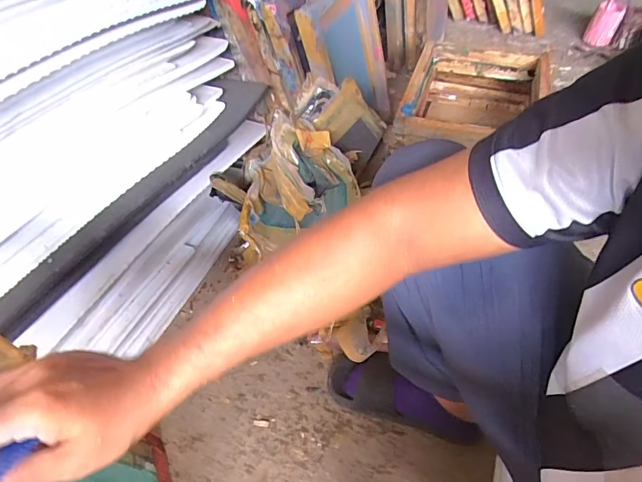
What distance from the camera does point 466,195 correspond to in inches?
12.39

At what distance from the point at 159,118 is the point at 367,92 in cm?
77.8

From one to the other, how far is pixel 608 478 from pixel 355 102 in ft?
2.750

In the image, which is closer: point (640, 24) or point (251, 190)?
point (251, 190)

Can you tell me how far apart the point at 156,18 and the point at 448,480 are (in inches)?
35.50

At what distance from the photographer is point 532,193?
28.1cm

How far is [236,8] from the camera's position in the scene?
0.913m

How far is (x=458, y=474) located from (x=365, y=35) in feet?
3.402

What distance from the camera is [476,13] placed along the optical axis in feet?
5.156

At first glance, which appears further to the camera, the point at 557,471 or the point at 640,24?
the point at 640,24

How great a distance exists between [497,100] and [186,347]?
1185 millimetres

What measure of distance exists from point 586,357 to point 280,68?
2.804ft

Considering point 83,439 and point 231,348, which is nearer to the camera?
point 83,439

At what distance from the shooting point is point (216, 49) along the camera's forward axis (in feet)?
2.933

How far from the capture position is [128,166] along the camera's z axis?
82.7cm

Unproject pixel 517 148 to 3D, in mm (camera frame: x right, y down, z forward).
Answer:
(138, -65, 287)

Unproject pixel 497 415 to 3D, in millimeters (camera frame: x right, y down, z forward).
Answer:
(205, 203, 474)

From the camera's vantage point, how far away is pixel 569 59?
1365 mm

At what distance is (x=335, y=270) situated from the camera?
13.55 inches

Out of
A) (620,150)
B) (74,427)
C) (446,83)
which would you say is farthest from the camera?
(446,83)

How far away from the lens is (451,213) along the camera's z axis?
0.327 metres

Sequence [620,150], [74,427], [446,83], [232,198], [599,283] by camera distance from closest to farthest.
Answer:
1. [620,150]
2. [74,427]
3. [599,283]
4. [232,198]
5. [446,83]

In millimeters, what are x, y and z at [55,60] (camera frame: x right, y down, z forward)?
(-351, -238, 539)
